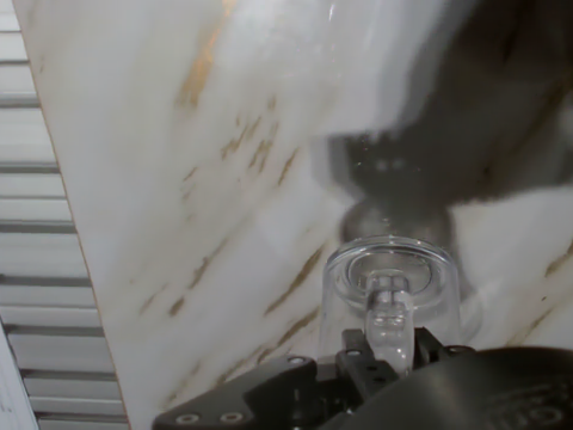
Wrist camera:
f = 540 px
how far behind point (562, 68), depth-wise, is point (142, 246)?
7.7 centimeters
What's the 3D distance point (134, 221) to point (389, 228)?
17.4 centimeters
Say the depth of point (134, 221).
37.3 centimeters
How far are point (61, 194) and point (164, 149) from each other?
8.3 centimeters
Quick sanity check: point (61, 194) more than 20 centimeters out from the camera? (yes/no)
yes
